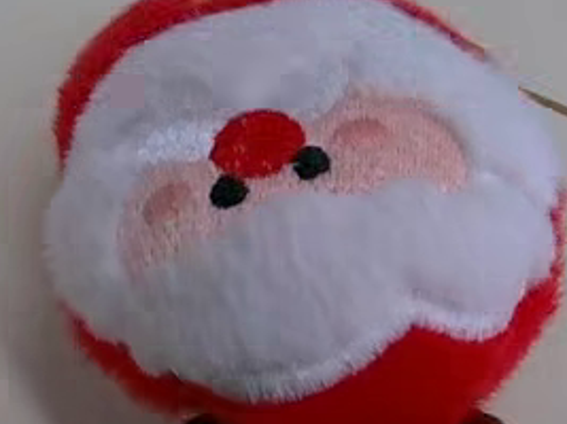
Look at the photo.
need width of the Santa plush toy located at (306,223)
It measures about 55 millimetres.
